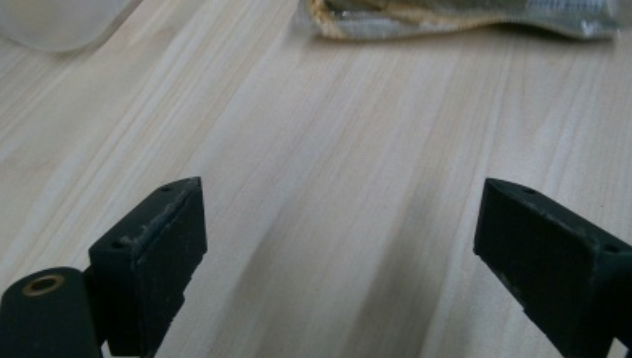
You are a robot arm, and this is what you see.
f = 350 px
- the spot at pixel (x=245, y=199) depth from viewpoint: 134 millimetres
- distant one of the spot at pixel (x=34, y=251), the spot at pixel (x=92, y=108): the spot at pixel (x=92, y=108)
- the spot at pixel (x=349, y=329)-the spot at pixel (x=123, y=87) closer to camera: the spot at pixel (x=349, y=329)
- depth of the spot at pixel (x=275, y=116): 147 millimetres
